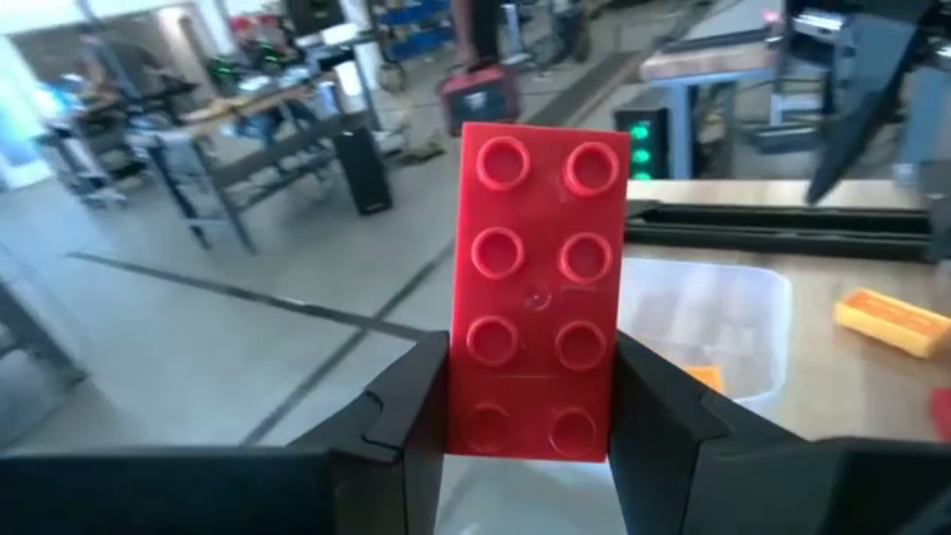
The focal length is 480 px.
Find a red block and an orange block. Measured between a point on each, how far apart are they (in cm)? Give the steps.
Red block: at (540, 232), depth ≈ 9.0 cm
Orange block: at (899, 324), depth ≈ 36.2 cm
Gap in the image plane ≈ 31.2 cm
Depth gap = 36.2 − 9.0 = 27.2 cm
Distance = √(gap in the image plane² + depth gap²) = √(31.2² + 27.2²) = 41.4 cm
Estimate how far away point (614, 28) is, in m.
5.281
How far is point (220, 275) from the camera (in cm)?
292.6
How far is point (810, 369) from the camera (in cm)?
37.1
